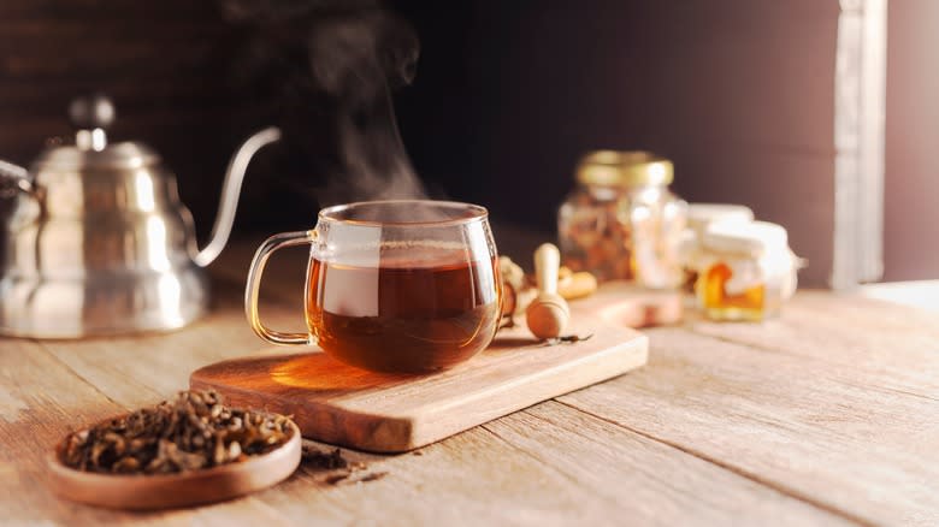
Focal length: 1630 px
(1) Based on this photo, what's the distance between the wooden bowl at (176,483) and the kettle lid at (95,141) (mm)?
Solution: Looks like 379 mm.
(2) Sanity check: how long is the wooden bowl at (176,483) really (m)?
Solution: About 0.114 m.
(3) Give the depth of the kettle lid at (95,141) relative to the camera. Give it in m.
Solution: The kettle lid at (95,141) sits about 1.064 m away.
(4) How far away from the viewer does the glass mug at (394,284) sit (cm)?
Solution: The depth is 84.1 cm.
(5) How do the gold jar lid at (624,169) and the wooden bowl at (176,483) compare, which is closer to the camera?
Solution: The wooden bowl is closest.
